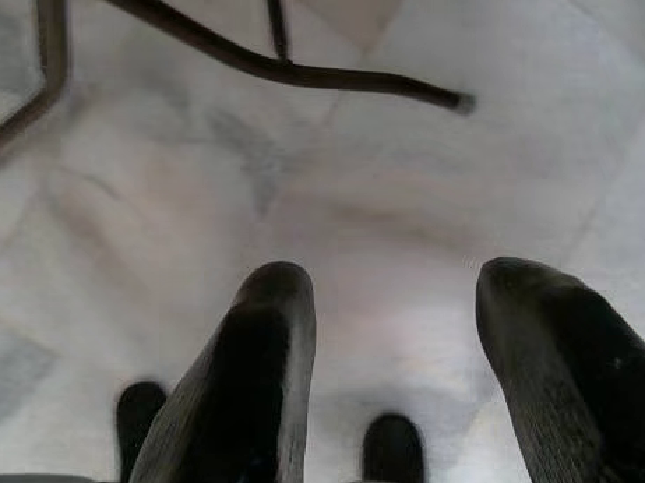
**what's the real distance pixel (69, 257) to the pale floor located at (352, 177)
Use cm. Answer in a sentence.**
I get 36.9 cm.

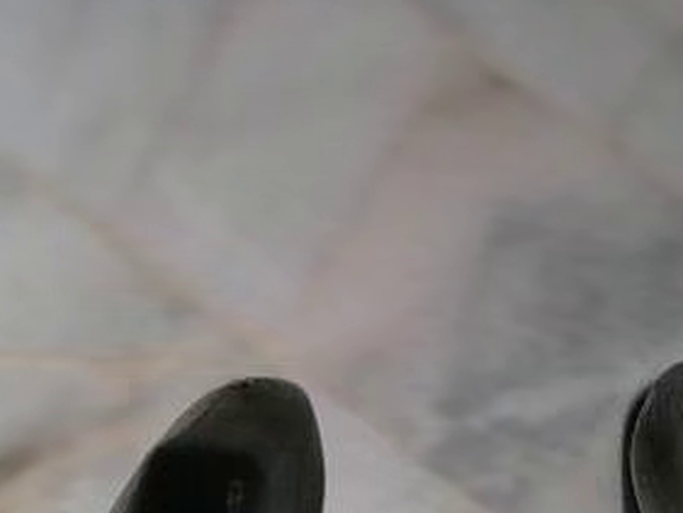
**what's the real distance pixel (358, 390) to pixel (623, 346)
Use cm. Answer in a sentence.**
I get 18.6 cm.

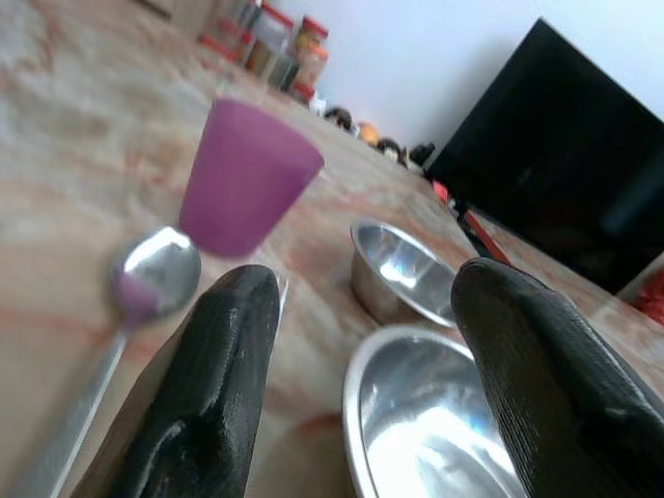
**what's the real distance the spoon located at (136, 301) to pixel (389, 413)
Use cm. Answer in a sentence.**
I get 13.0 cm.

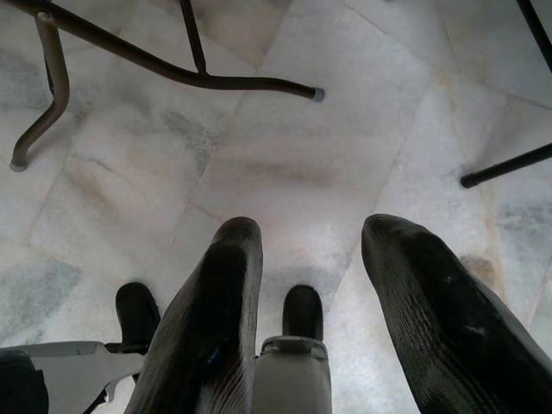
**what's the real distance pixel (158, 189) to the tiled floor located at (285, 164)
Use cm. Answer in a sentence.**
I get 26.0 cm.

